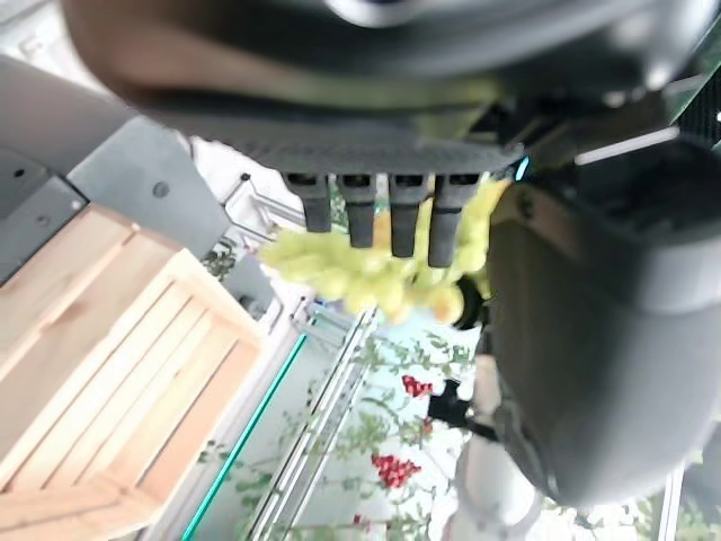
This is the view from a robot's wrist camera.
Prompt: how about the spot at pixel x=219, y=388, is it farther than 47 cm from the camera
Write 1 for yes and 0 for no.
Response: 1

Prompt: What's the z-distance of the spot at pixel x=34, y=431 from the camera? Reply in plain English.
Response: The depth of the spot at pixel x=34, y=431 is 29.4 cm.

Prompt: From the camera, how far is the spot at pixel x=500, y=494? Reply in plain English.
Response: The spot at pixel x=500, y=494 sits 33.8 cm from the camera.

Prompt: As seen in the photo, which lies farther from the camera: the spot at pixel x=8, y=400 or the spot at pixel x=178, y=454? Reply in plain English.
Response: Between the spot at pixel x=178, y=454 and the spot at pixel x=8, y=400, the one that lies farther from the camera is the spot at pixel x=178, y=454.

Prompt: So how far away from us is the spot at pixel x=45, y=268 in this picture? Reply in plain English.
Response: In camera coordinates, the spot at pixel x=45, y=268 has a depth of 35.5 cm.

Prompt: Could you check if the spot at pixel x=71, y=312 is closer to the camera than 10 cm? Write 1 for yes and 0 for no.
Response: 0

